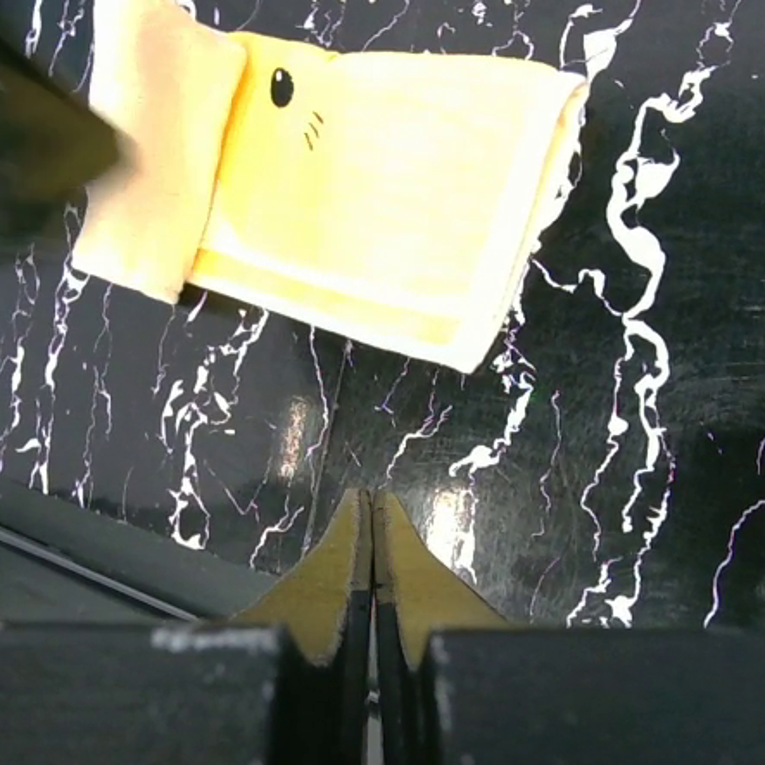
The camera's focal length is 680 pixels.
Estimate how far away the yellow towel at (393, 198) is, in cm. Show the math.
Physical span ≈ 19.1 cm
Edge pixels: (136, 155), (539, 223)
Span in pixels = sqrt((539 - 136)^2 + (223 - 155)^2) = 409 px
Depth = focal length * physical span / span in pixels = 680 * 19.1 / 409 = 31.8 cm
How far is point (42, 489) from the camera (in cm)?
41.5
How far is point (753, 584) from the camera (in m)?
0.237
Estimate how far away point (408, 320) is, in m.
0.304
